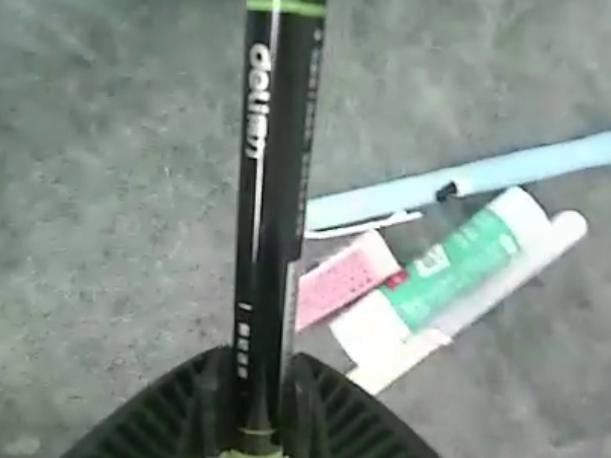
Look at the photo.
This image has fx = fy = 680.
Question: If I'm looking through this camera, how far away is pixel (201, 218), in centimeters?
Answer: 23.8 centimeters

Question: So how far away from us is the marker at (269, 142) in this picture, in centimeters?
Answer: 10.8 centimeters

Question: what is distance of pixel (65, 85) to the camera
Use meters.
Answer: 0.229 meters

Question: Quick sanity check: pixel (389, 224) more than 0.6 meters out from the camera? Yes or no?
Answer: No

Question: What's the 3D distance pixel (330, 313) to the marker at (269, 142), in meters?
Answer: 0.146 meters

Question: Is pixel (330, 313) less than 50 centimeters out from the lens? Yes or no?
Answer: Yes

